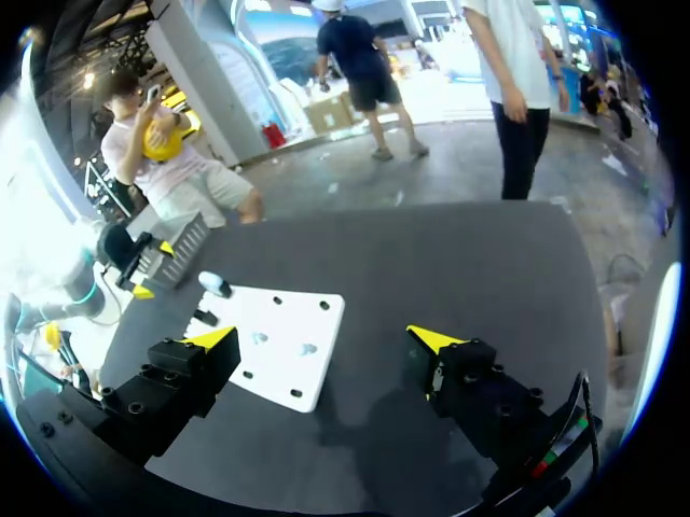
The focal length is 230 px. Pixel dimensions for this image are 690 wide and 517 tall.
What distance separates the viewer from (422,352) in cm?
8.1

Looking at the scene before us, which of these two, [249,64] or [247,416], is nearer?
[247,416]

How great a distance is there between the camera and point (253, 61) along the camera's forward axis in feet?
7.883

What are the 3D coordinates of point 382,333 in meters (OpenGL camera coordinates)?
(0.059, -0.096, -0.251)

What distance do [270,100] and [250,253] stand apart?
3.451m

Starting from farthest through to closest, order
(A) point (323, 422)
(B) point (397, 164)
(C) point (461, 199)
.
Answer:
1. (B) point (397, 164)
2. (C) point (461, 199)
3. (A) point (323, 422)

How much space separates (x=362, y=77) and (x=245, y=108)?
198.8 centimetres

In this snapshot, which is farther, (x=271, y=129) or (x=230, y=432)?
(x=271, y=129)

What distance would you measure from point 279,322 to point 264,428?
154 millimetres

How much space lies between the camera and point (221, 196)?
103.8 centimetres

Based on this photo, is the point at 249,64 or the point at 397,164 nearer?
the point at 397,164

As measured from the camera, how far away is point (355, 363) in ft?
0.784

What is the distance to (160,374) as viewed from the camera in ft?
0.173

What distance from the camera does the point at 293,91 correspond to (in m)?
2.737

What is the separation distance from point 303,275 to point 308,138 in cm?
306.0

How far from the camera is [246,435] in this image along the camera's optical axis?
209 mm

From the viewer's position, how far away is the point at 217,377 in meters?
0.075

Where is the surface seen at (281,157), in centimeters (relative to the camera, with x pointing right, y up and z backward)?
(-72.5, 136.6, -308.9)

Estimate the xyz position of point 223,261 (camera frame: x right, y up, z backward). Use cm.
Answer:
(-24.4, -2.3, -47.8)

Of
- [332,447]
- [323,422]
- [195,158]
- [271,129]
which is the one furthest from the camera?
[271,129]

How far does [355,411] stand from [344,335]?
97 mm

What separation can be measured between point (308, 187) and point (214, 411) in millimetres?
2068

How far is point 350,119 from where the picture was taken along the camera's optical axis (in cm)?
266.3
